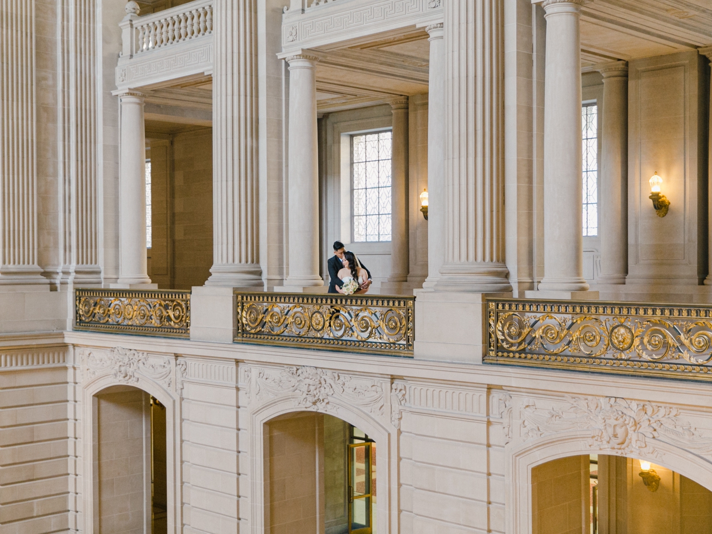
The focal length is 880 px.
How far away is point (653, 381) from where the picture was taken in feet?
25.8

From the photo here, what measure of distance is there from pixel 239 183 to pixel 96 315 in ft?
13.3

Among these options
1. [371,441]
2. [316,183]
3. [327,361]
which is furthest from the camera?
[371,441]

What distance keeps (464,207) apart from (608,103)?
526 cm

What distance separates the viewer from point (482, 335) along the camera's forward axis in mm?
9451

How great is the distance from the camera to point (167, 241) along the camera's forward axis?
22.0m

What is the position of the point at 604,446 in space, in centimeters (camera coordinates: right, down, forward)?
(237, 171, 844)

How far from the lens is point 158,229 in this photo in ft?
72.7

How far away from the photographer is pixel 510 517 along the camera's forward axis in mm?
9235

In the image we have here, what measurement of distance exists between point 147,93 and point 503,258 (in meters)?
8.62

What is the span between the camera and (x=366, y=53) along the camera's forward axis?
1357 cm

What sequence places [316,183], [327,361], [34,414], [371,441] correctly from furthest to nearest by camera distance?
[371,441] > [34,414] > [316,183] > [327,361]

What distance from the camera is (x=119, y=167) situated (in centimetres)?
1622

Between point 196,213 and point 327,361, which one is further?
point 196,213

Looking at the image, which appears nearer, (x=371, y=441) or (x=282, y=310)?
(x=282, y=310)

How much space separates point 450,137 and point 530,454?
12.0ft

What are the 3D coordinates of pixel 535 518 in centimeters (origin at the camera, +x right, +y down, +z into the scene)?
(187, 262, 919)

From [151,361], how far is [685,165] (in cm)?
875

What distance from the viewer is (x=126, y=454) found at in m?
15.8

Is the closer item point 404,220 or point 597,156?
point 597,156

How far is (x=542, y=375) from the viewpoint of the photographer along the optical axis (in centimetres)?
874

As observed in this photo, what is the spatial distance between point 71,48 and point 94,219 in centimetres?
315

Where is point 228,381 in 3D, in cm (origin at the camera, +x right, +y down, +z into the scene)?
(-180, 162, 1240)
